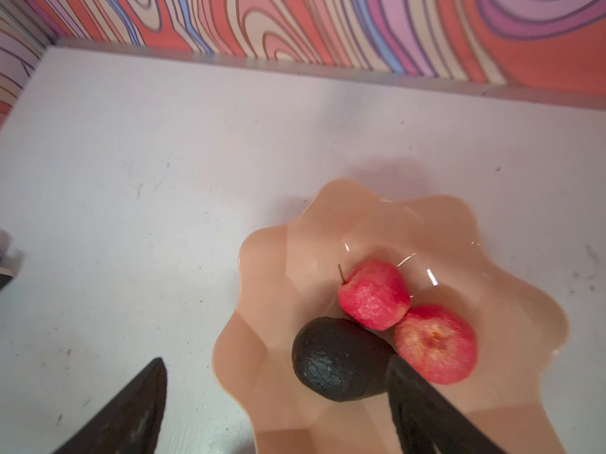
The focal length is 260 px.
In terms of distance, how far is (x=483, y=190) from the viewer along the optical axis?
295mm

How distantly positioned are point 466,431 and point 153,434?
9.0 centimetres

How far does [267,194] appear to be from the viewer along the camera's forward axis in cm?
31.0

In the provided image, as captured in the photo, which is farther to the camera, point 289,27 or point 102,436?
point 289,27

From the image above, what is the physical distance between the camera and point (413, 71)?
359 mm

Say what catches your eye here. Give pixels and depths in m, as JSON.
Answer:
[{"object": "fruit bowl", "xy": [269, 267], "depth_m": 0.242}]

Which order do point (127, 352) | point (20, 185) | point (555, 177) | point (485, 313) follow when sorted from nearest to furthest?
1. point (485, 313)
2. point (127, 352)
3. point (555, 177)
4. point (20, 185)

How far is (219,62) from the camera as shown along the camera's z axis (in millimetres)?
386

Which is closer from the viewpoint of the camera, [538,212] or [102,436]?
[102,436]

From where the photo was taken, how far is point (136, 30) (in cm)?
39.2

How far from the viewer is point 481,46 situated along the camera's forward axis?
318 millimetres

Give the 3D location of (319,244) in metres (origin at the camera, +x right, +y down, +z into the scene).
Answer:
(0.014, 0.016, 0.257)

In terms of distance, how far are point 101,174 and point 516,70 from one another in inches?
21.60

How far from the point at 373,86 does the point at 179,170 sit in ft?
0.900

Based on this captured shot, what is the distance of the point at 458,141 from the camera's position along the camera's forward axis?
1.023ft

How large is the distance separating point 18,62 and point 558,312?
0.820m

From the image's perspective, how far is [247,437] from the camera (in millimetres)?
243

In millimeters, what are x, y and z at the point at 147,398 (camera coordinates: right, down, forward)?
(-49, 50, 74)
